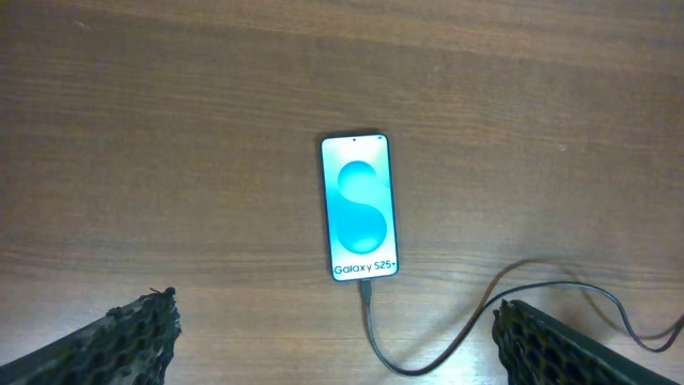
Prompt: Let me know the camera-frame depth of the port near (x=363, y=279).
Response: Approximately 0.390 meters.

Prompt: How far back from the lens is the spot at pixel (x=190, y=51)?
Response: Approximately 0.365 meters.

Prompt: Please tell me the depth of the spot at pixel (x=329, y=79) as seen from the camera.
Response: Approximately 0.384 meters.

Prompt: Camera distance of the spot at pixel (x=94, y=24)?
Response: Approximately 0.352 meters.

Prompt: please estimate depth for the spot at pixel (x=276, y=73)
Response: Approximately 0.376 meters.

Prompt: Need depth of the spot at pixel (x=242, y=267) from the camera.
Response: Approximately 0.375 meters.

